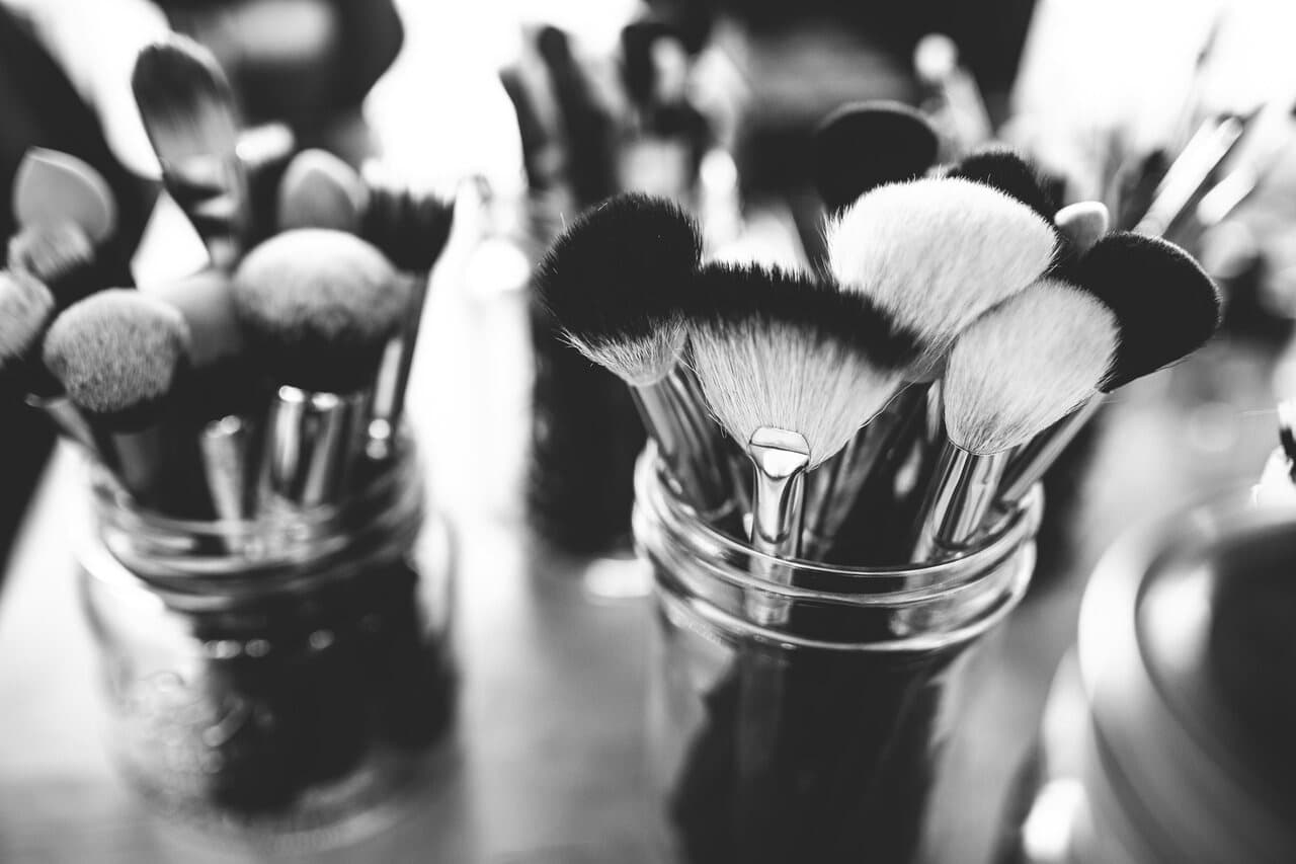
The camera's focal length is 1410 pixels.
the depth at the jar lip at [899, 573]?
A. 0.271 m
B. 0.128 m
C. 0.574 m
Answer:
A.
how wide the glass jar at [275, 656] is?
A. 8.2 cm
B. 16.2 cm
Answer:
A.
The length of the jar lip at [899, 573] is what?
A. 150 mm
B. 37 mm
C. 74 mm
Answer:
C.
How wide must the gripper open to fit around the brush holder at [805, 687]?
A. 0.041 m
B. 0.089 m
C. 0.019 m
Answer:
B.
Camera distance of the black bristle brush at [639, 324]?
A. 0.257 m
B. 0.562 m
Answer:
A.
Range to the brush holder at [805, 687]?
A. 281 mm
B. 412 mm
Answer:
A.
